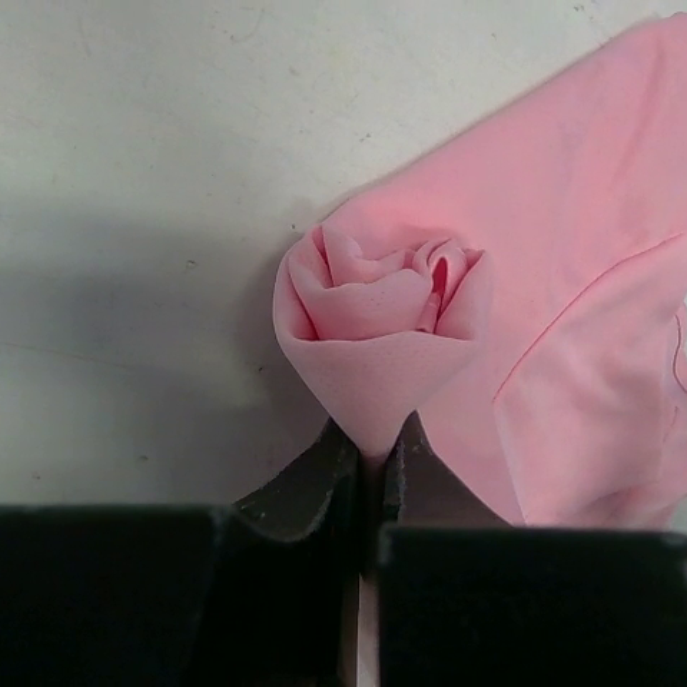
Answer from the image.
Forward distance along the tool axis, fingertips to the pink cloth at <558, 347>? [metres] 0.060m
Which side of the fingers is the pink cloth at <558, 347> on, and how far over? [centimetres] right by 6.5cm
